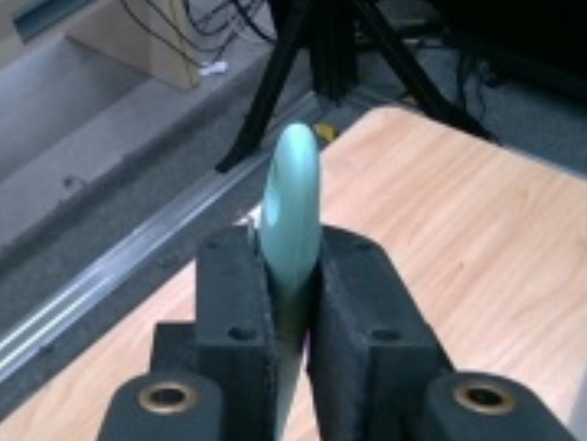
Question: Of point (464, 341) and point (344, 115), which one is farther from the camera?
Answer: Point (344, 115).

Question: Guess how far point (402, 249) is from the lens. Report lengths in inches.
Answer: About 23.4 inches.

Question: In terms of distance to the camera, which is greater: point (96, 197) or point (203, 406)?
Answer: Point (96, 197).

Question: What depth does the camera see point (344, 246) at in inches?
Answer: About 4.1 inches.

